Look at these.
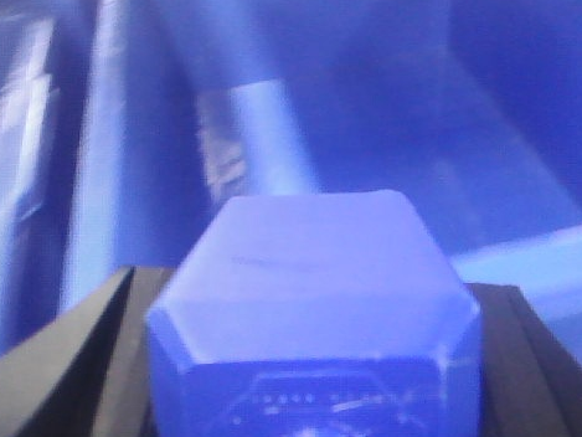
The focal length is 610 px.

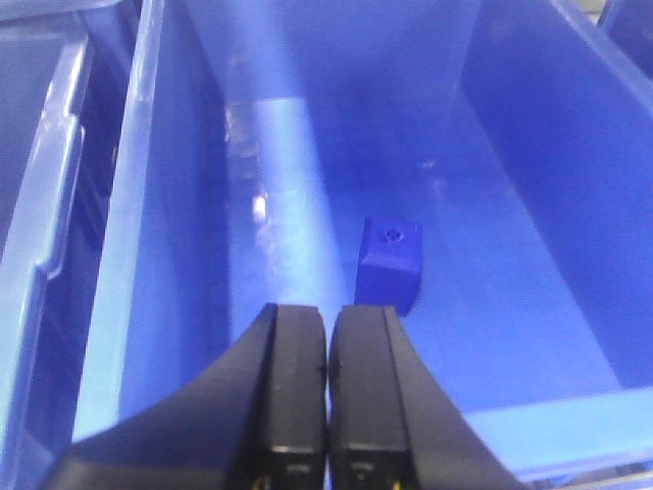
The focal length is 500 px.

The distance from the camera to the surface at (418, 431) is 75 mm.
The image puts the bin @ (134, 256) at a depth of 254 mm.
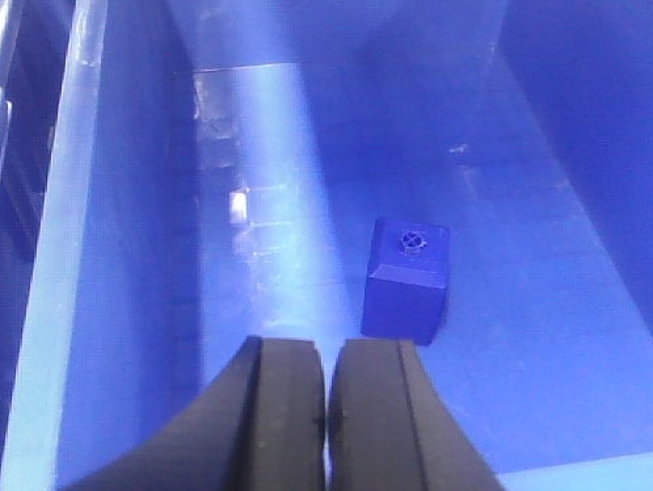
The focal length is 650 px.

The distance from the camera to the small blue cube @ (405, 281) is 358 mm.
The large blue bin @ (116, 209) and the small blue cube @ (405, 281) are 157 mm apart.
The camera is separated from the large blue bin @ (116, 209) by 315 mm.
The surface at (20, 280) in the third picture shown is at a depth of 323 mm.
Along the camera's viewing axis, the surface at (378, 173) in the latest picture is 507 mm out.
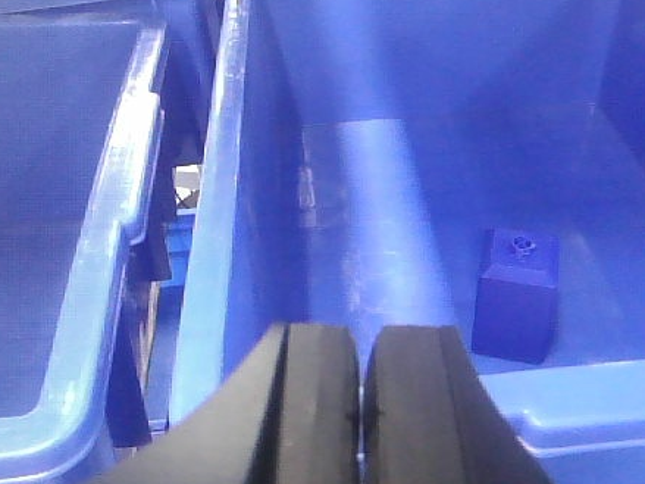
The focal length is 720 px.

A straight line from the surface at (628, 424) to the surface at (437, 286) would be 278 mm long.
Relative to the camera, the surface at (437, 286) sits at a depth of 514 mm.
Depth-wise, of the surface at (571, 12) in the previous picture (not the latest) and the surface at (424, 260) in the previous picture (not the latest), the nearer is the surface at (424, 260) in the previous picture (not the latest).
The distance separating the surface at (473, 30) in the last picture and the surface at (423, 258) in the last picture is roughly 226 mm.
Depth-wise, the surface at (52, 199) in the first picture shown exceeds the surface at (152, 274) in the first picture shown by 258 mm.
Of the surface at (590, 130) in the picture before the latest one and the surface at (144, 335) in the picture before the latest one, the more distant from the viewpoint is the surface at (590, 130) in the picture before the latest one.
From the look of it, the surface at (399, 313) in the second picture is 405 mm from the camera.
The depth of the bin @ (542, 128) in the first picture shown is 500 mm.
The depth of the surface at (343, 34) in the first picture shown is 641 mm.
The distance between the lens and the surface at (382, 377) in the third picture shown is 106 mm.
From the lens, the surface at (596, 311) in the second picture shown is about 391 mm away.
